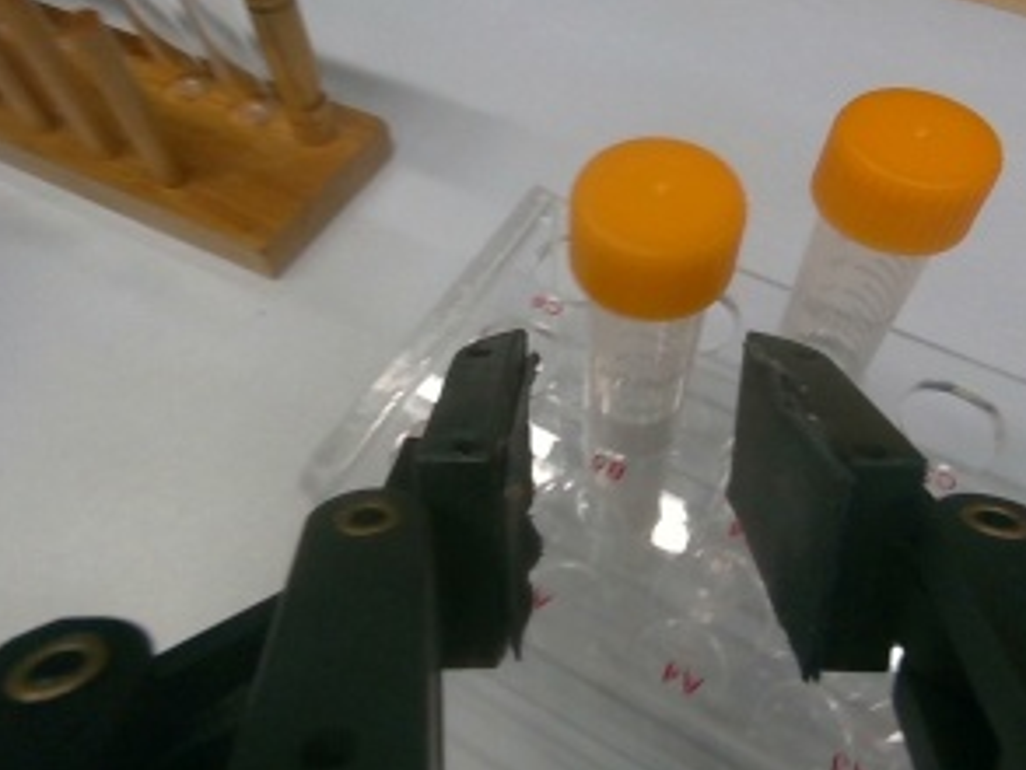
In this image, is the orange cap at x=656, y=194 narrower than 5 centimetres? (yes/no)

yes

please estimate depth for the orange cap at x=656, y=194
Use centimeters. A rough figure will do. Spell it out.

nine centimetres

What's the distance from my viewpoint to the orange-capped tube at x=912, y=152 (centimeters)? A rough figure will do. Spell it out.

nine centimetres

